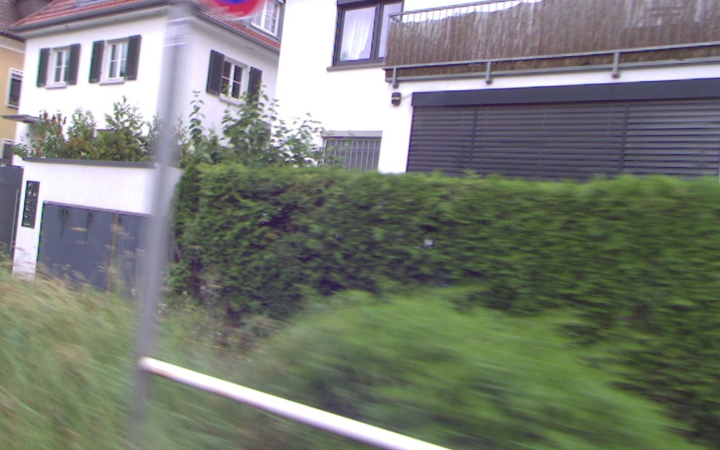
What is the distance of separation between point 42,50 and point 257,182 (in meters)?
18.3

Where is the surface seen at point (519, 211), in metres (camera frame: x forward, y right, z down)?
(5.30, 1.26, -0.10)

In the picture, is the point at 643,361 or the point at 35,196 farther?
the point at 35,196

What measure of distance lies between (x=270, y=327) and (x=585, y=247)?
3.21 metres

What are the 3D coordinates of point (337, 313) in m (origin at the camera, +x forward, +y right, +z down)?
(6.30, -0.24, 0.85)

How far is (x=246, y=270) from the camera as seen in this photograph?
6871mm

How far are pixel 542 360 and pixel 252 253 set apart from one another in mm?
3202

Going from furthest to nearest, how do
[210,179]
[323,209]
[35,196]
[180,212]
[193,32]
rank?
[35,196] > [180,212] > [210,179] > [323,209] > [193,32]

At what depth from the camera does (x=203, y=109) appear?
19450 mm

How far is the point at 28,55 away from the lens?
21804 mm

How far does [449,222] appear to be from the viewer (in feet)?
18.5

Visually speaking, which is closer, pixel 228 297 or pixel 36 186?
pixel 228 297

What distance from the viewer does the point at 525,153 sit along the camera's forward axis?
32.4 ft

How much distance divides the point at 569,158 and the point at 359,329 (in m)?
4.93

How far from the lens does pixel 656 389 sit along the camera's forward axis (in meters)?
4.81

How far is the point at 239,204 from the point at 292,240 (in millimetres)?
866

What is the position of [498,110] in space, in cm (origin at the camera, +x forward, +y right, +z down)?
(1017, 211, -171)

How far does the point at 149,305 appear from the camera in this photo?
7789 mm

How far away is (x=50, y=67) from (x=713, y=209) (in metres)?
21.7

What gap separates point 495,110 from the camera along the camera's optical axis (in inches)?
401

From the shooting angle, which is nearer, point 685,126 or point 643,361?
point 643,361

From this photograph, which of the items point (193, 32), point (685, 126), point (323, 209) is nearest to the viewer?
point (193, 32)

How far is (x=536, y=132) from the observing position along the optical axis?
9.83 meters
